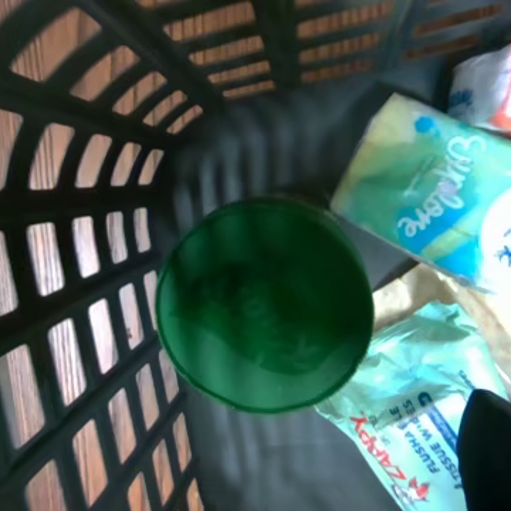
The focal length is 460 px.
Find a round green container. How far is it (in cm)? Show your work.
Position in the image: (264, 298)
Endpoints: (162, 341), (364, 274)
Size in the image = sqrt((364 - 162)**2 + (341 - 274)**2) = 213 px
Physical size ~ 6.4 cm
Distance from the camera = focal length * physical size / size in the image = 460 * 6.4 / 213 = 13.8 cm
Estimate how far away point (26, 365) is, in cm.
12.7
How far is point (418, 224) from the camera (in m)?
0.17
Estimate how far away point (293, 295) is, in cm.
13.4
